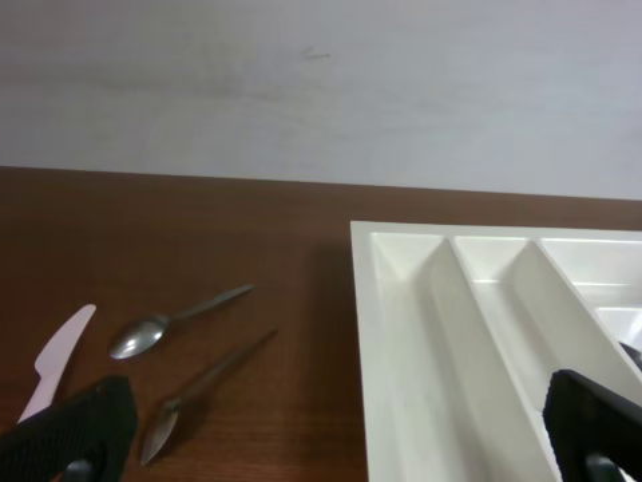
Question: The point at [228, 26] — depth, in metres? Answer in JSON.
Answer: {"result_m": 0.526}

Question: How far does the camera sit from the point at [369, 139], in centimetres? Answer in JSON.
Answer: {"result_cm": 58.4}

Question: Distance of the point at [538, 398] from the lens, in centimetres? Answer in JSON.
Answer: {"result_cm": 30.8}

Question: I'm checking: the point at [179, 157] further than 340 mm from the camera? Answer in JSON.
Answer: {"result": true}

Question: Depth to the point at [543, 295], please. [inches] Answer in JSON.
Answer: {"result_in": 14.5}

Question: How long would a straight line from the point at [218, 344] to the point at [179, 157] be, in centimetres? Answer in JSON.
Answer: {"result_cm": 35.1}

